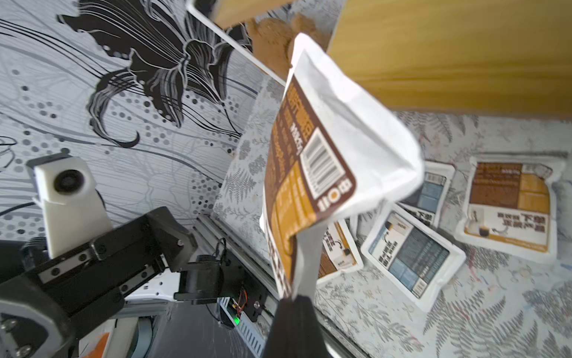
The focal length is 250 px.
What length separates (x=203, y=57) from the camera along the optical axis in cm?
74.1

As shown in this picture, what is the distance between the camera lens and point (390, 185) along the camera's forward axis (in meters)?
0.066

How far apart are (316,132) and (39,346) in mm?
250

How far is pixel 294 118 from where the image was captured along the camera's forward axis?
0.331ft

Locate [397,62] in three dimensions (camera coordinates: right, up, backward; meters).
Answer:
(0.133, 0.130, -0.289)

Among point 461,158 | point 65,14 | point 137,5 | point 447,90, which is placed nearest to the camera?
point 447,90

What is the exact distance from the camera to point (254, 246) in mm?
630

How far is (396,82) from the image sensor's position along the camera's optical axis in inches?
11.19

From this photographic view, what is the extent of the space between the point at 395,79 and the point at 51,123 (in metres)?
0.721

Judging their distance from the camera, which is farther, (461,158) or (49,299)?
(461,158)

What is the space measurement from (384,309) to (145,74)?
740 mm

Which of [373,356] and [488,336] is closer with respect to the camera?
[488,336]

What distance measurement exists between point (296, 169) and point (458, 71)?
245mm

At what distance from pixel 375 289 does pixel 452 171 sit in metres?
0.208

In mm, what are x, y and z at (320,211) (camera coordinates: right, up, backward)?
(10, -9, -75)

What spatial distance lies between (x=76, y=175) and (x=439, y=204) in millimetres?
434

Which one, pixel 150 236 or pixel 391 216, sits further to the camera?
pixel 391 216

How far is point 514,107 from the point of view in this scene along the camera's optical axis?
20.2 centimetres

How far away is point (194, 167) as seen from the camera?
0.818 metres

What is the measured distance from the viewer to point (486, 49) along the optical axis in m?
0.226

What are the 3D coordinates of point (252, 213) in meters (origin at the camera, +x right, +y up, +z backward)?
(-0.088, -0.083, -0.671)

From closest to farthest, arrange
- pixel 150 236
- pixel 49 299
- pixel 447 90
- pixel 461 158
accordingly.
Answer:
pixel 49 299 < pixel 447 90 < pixel 150 236 < pixel 461 158

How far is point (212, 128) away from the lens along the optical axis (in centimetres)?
81.9
